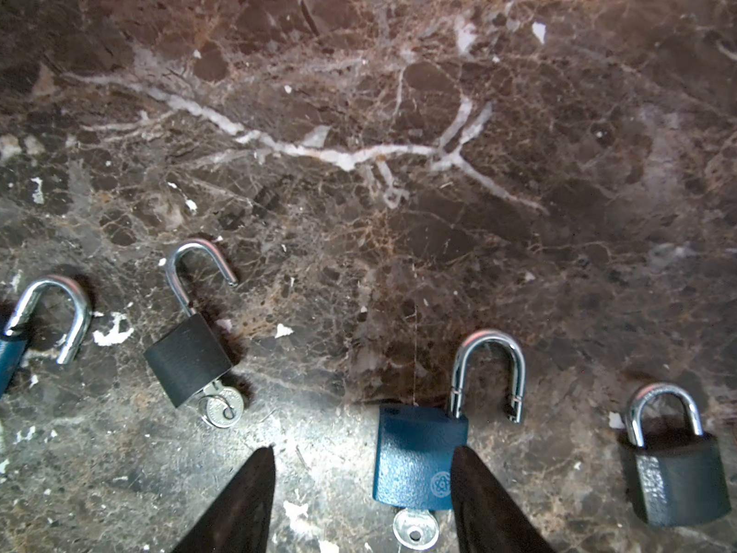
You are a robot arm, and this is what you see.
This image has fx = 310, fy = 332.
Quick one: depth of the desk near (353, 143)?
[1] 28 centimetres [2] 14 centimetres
2

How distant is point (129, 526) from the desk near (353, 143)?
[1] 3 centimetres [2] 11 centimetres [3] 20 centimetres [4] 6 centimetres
3

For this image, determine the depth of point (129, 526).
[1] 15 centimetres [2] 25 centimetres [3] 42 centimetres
1

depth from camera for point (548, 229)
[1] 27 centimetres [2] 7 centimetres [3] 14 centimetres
3

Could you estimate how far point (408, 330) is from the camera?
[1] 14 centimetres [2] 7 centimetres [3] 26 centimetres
1

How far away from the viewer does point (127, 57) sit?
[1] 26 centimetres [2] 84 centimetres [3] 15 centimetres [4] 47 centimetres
3

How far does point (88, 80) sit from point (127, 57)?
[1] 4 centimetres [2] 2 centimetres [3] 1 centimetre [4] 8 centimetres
2

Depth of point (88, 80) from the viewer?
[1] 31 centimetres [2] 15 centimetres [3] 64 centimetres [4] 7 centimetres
2

